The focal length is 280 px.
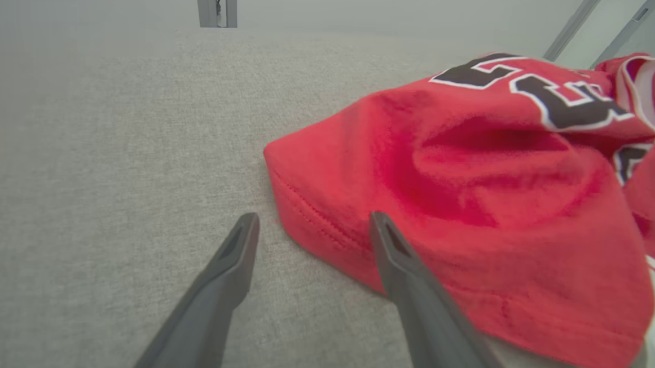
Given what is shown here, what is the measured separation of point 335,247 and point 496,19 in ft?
2.972

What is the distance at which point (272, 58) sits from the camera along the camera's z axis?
247 mm

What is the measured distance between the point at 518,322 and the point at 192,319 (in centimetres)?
12.3

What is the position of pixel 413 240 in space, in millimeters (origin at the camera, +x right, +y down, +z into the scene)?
(35, 24, 115)

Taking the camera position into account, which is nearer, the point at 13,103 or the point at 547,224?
the point at 547,224

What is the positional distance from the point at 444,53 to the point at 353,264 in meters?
0.352

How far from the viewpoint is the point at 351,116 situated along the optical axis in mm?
140

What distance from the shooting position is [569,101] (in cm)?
12.7

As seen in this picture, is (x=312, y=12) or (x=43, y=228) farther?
(x=312, y=12)

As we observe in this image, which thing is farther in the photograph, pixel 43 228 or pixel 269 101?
pixel 269 101

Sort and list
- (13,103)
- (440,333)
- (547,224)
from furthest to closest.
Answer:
(13,103) → (547,224) → (440,333)

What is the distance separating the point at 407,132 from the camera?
0.131 metres

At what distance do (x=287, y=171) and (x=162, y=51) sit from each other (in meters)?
0.185

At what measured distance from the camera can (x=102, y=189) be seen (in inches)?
4.72

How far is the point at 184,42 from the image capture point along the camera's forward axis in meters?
0.249

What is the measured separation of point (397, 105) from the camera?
0.444 ft

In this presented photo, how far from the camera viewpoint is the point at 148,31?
259 mm

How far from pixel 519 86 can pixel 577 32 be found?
3.652ft

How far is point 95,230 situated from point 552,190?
0.647 feet

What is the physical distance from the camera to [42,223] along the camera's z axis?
0.340ft

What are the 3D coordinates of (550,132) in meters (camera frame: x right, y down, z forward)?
(0.100, -0.023, 0.126)

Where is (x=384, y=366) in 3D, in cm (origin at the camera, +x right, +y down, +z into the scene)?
(2.1, 6.8, 9.9)

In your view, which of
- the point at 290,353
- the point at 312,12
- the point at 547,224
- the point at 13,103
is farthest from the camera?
the point at 312,12
